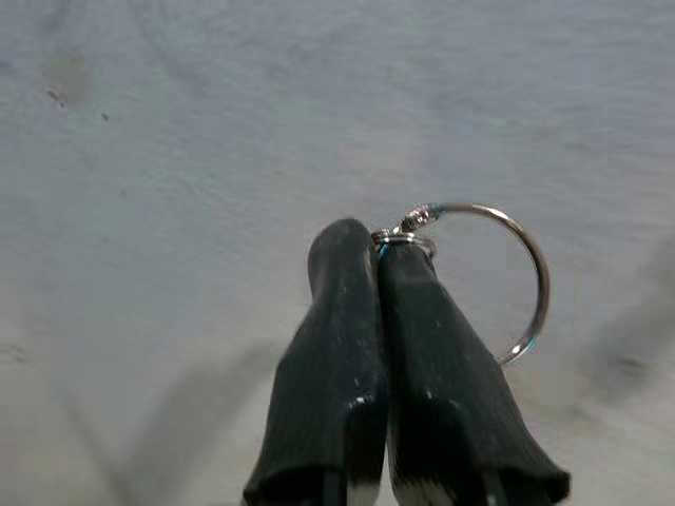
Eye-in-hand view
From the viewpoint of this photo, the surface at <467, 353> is 62mm away.
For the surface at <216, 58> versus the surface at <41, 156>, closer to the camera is the surface at <216, 58>.
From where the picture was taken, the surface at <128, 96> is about 162mm away.
